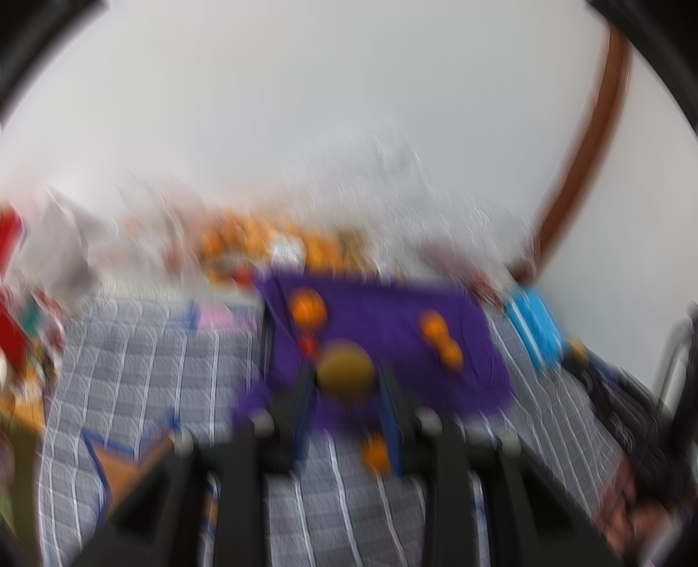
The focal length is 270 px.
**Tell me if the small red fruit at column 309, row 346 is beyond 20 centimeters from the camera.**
Yes

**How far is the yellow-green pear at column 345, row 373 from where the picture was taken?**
11.1 centimeters

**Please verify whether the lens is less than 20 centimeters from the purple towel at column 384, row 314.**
No

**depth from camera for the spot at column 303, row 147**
38.1 centimeters

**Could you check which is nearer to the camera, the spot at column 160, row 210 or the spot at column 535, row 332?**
The spot at column 160, row 210

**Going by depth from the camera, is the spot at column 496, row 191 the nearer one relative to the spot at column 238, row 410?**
No

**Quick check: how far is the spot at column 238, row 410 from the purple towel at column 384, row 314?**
24.6 centimeters

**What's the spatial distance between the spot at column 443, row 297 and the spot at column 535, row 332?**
19.8 centimeters

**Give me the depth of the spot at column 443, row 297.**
42.1 centimeters

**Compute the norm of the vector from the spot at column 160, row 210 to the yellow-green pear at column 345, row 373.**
26.2 centimeters

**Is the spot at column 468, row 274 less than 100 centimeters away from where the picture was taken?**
Yes

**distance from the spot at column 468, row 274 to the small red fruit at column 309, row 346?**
31.0 centimeters

